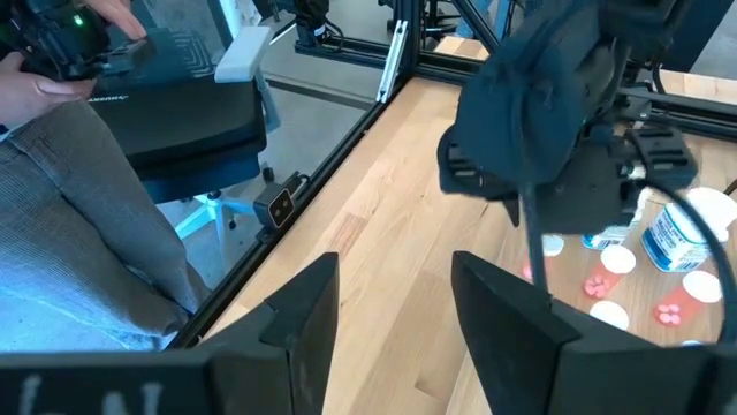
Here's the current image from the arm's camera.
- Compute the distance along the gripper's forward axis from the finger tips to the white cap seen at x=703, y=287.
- 16.9 centimetres
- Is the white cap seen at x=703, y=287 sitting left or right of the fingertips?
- right
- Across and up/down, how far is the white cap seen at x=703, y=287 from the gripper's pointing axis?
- right: 27.2 centimetres, down: 11.8 centimetres
